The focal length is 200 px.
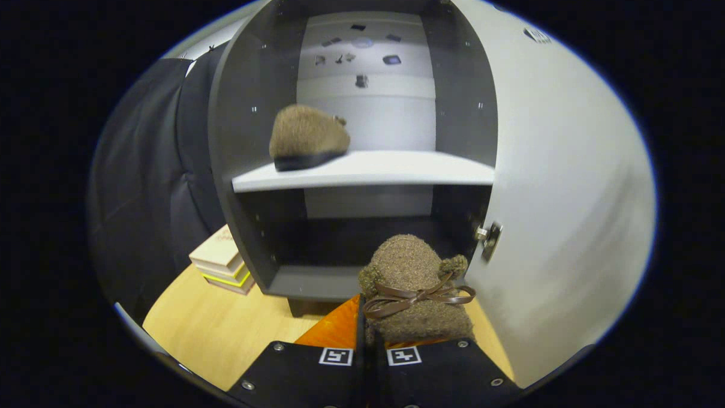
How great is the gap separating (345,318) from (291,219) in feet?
1.07

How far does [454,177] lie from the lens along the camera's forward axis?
20.0 cm

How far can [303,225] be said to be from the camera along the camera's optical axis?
18.12 inches

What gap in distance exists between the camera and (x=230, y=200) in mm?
208

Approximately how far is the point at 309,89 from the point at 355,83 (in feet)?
0.36

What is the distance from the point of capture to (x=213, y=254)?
1.187 ft

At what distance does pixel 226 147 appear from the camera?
19.3cm

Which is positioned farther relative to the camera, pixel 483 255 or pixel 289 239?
pixel 289 239

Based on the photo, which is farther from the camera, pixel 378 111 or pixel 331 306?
pixel 378 111

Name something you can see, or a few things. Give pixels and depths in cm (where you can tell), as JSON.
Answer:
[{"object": "wooden floor", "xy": [222, 327]}, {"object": "grey shoe cabinet", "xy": [246, 111], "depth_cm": 21.8}, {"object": "brown fuzzy shoe", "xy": [411, 273]}]

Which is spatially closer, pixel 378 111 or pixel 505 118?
pixel 505 118

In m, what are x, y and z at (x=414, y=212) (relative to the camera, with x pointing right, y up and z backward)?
(0.132, -0.023, -0.487)

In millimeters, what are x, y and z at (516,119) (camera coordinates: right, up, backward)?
(160, 107, -141)

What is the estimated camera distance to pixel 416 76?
36.9 centimetres

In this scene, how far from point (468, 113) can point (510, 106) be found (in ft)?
0.41

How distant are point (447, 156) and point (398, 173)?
0.19 metres

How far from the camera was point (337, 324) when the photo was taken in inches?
3.79

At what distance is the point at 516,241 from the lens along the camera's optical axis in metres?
0.16
